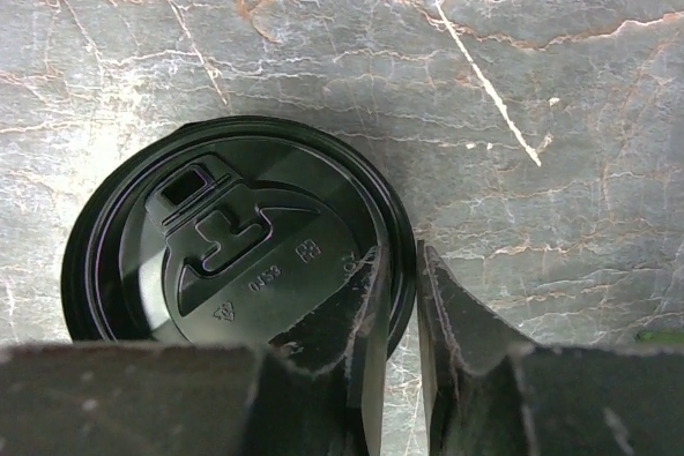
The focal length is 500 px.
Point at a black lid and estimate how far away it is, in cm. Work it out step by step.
Position in the image: (231, 224)
Edge pixels: (75, 224), (412, 239)
Apparent span = √((412 - 75)² + (239 - 224)²) = 337 px
Physical span ≈ 8.9 cm
Distance = focal length · physical span / apparent span = 500 · 8.9 / 337 = 13.2 cm
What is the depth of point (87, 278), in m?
0.129
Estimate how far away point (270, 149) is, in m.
0.136
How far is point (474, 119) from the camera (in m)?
0.177
